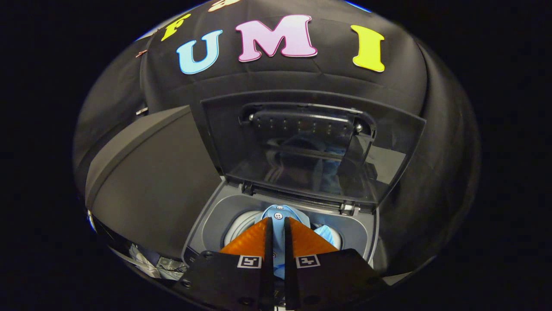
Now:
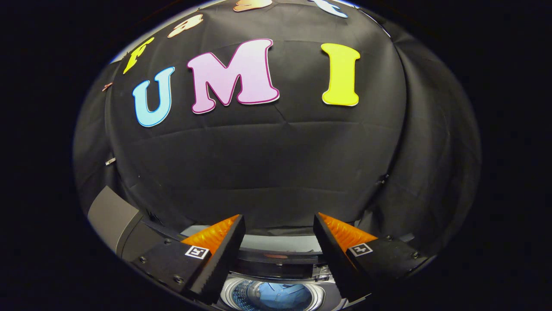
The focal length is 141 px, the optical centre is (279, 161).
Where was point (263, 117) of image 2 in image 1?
[302, 68]
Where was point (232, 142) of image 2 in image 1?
[272, 85]
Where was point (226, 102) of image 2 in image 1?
[271, 53]
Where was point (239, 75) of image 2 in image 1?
[283, 36]
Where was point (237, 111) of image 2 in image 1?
[280, 61]
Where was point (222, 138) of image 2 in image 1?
[264, 81]
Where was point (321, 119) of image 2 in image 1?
[352, 76]
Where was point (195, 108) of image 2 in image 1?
[241, 57]
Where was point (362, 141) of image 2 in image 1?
[385, 103]
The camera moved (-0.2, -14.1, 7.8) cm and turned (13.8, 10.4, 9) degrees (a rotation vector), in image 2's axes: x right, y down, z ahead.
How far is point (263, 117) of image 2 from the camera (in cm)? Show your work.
Match in image 1: (302, 68)
Lens distortion: too large to triangulate
Estimated depth ≈ 45.2 cm
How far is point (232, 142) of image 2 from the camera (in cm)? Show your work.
Match in image 1: (272, 85)
Lens distortion: too large to triangulate
Estimated depth ≈ 50.1 cm
